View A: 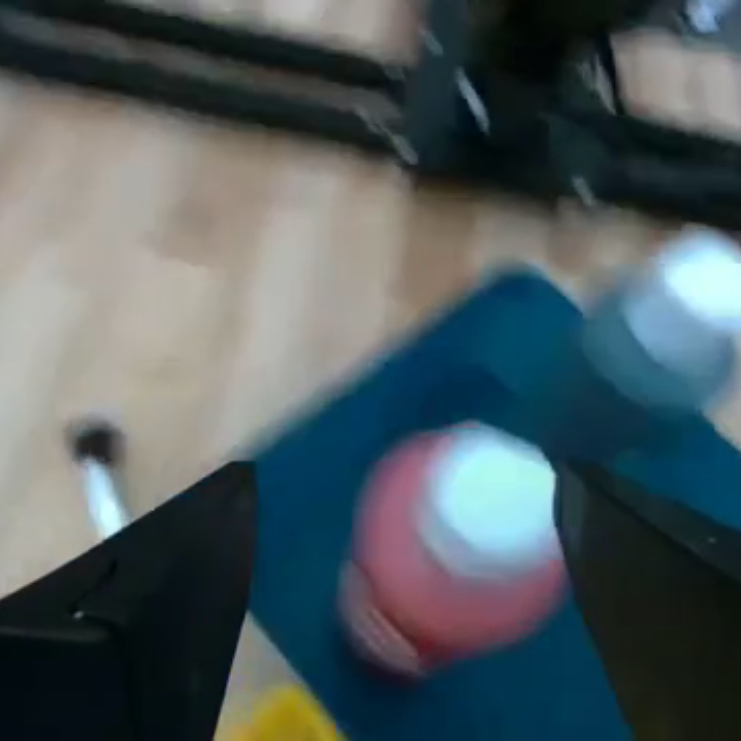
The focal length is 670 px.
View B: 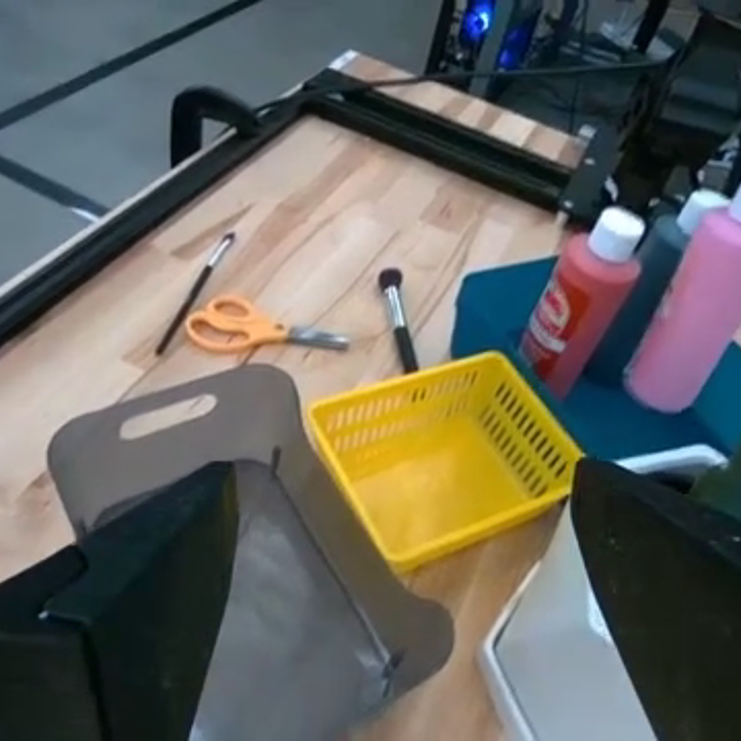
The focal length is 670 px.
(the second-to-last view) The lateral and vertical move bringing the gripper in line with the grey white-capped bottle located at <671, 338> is 7.5 centimetres right and 0.4 centimetres up.
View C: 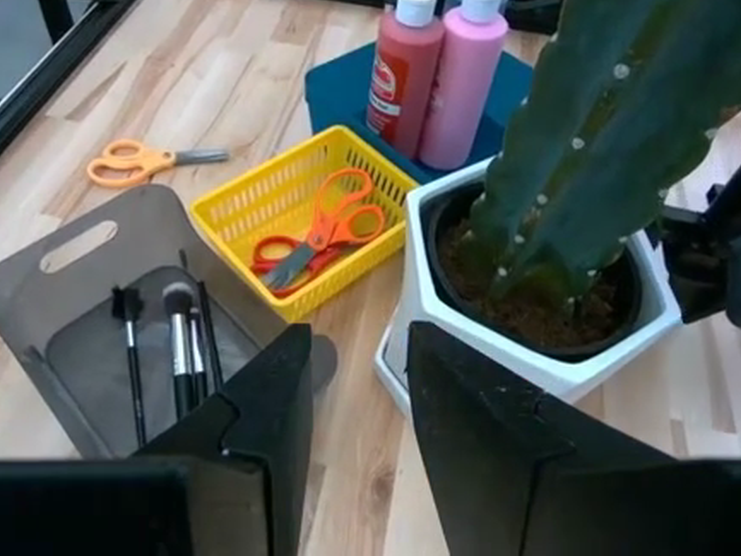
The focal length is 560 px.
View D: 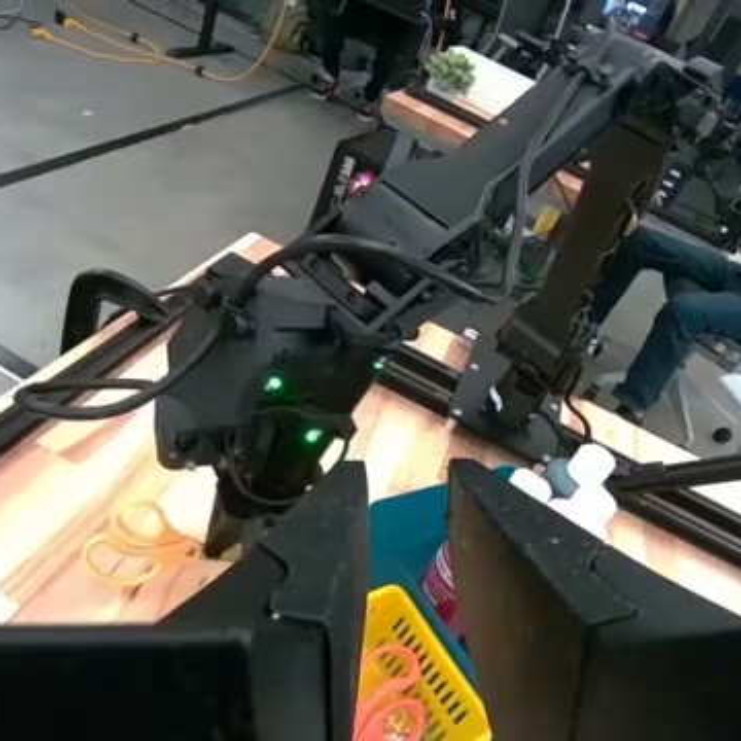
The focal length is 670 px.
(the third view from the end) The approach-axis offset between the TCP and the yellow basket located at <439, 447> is 33.2 centimetres.
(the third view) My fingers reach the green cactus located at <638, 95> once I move 9.2 centimetres right, 4.3 centimetres up and 8.5 centimetres forward.
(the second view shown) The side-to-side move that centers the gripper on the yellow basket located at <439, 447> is 4.8 centimetres right.
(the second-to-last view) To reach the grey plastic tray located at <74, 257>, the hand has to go left.
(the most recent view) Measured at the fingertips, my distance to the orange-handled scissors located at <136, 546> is 42.0 centimetres.
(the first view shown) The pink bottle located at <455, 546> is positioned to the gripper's right.
